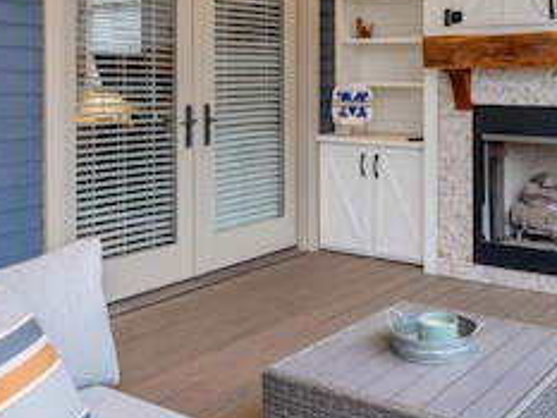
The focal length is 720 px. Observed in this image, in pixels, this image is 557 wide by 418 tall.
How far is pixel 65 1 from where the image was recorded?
3955 millimetres

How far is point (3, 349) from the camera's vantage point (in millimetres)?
1778

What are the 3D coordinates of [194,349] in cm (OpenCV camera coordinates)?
(-36, 65, 378)

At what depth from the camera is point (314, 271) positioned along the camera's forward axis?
5.05m

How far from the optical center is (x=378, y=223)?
517 centimetres

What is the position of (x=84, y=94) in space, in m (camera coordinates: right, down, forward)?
(-1.04, -0.66, 4.24)

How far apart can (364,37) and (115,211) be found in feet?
7.33

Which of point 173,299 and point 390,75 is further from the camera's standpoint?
point 390,75

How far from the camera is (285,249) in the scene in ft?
18.3

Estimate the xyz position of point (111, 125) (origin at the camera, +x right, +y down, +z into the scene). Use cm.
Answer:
(-92, -51, 440)

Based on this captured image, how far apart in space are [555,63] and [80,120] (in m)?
2.69

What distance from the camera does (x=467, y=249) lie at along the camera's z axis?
4.57 metres

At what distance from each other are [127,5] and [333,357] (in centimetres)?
278

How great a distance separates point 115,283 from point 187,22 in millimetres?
1625

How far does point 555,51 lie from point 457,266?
1.56 metres

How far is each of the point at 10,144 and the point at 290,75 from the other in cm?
215

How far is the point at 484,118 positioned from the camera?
432 cm

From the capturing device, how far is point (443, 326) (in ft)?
7.46

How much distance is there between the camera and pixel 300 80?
17.7ft
